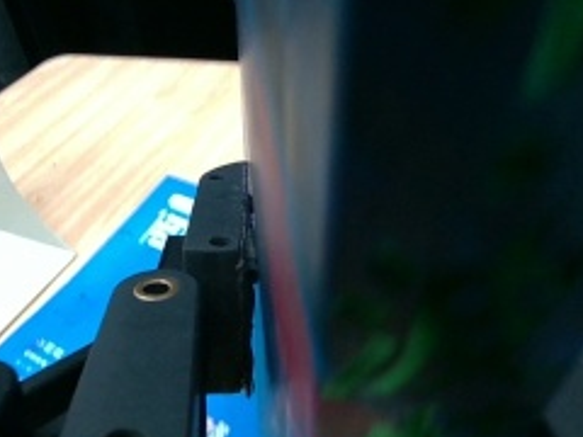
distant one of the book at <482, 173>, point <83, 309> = point <83, 309>
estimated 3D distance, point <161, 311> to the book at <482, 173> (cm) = 4.9
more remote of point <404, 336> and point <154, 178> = point <154, 178>
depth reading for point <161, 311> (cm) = 7.2
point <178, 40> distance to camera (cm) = 126.1
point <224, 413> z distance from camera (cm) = 21.2
